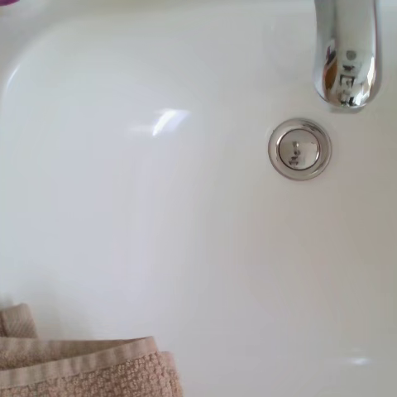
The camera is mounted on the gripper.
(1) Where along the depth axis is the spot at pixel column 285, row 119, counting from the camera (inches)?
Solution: 16.3
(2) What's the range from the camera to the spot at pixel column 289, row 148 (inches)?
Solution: 16.3
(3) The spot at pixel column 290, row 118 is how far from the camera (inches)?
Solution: 16.3
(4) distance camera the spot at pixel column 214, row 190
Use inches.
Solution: 16.1
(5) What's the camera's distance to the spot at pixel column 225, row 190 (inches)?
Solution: 16.1
